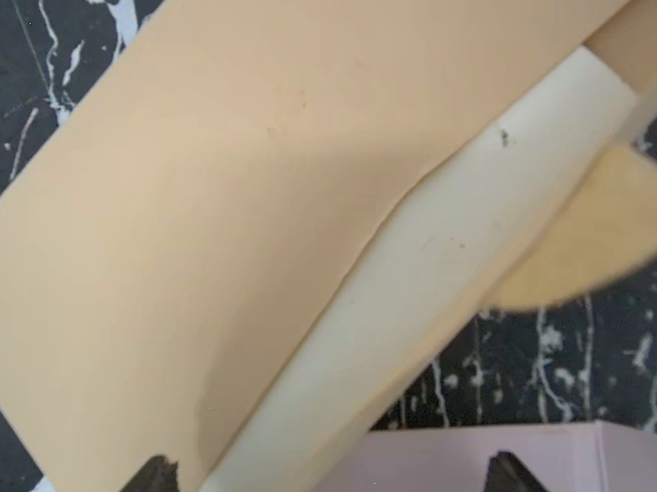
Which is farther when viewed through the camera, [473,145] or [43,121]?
[43,121]

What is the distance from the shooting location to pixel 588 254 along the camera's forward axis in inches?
3.98

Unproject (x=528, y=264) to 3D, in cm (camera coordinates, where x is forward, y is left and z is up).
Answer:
(10.1, -4.4, -0.4)

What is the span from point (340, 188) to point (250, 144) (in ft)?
0.081

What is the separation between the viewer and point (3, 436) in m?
0.124

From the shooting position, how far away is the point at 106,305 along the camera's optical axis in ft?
0.386

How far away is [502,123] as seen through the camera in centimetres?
10.2

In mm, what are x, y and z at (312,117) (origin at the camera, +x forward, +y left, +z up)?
(110, 4, 30)

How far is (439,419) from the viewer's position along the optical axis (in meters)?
0.107

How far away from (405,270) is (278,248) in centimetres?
3.1

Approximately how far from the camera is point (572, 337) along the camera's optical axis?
0.103 meters

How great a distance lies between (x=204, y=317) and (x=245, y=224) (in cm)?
2.3

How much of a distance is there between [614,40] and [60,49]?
14.2 cm

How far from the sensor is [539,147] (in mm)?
100

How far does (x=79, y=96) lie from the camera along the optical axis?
12.4 centimetres

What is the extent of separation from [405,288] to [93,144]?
0.088 metres

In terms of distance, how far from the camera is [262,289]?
11.0cm

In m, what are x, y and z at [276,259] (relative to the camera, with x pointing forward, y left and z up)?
(0.110, 0.012, -0.003)

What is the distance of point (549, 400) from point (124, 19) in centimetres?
14.0

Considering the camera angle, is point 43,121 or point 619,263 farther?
point 43,121
